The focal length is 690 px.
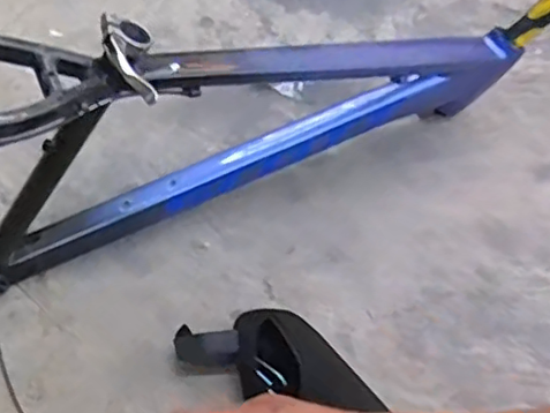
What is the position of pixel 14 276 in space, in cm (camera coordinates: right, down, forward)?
(-32.5, 8.9, 81.9)

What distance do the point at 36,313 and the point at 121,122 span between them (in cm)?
29.1

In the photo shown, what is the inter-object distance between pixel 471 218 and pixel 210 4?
0.505 meters

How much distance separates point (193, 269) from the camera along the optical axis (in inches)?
34.54

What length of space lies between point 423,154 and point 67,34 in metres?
0.571

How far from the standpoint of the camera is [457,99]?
97.5cm

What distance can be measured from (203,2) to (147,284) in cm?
49.2

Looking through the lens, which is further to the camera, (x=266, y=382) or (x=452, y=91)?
(x=452, y=91)

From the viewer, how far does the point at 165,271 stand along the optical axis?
0.870 meters

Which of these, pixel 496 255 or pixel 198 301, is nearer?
pixel 198 301

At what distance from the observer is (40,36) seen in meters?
1.065

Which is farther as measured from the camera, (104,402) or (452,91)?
(452,91)

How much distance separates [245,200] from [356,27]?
363 millimetres

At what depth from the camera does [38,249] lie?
806 mm

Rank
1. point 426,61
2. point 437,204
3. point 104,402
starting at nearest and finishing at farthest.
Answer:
point 104,402 < point 426,61 < point 437,204

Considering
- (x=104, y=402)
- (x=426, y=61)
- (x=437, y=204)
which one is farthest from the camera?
(x=437, y=204)

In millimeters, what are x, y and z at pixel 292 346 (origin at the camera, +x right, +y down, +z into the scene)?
(15, 155, 790)

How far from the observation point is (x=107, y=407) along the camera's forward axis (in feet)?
2.575

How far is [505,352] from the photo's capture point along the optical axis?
2.906 ft

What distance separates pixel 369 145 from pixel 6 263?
0.525m

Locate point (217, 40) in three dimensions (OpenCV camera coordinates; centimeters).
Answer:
(-9.1, -25.8, 106.7)

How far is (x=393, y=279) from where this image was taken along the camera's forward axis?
910 mm

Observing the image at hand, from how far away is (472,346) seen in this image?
0.883 metres
